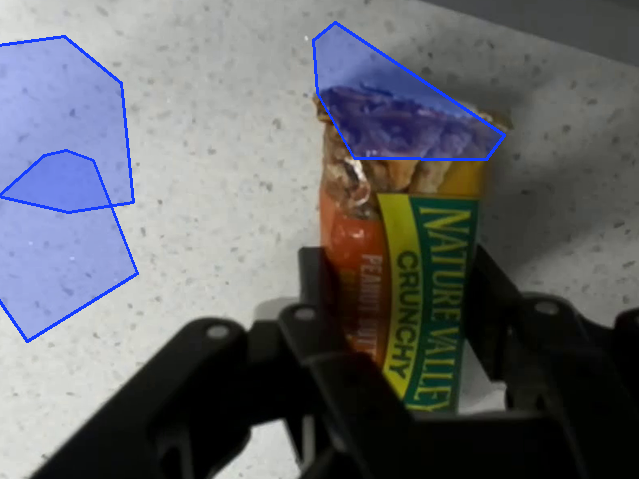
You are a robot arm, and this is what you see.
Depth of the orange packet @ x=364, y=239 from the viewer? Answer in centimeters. approx. 14.8 centimetres
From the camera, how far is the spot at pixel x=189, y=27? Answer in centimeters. approx. 16.0 centimetres
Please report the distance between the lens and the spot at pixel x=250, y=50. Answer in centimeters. approx. 16.4 centimetres
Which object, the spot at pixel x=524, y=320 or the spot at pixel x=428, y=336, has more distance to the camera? the spot at pixel x=428, y=336
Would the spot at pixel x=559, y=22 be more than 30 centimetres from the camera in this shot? no
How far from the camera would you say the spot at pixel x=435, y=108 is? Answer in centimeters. approx. 14.3 centimetres
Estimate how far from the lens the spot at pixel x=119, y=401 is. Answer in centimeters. approx. 9.8 centimetres
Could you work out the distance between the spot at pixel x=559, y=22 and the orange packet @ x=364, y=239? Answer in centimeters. approx. 7.1 centimetres
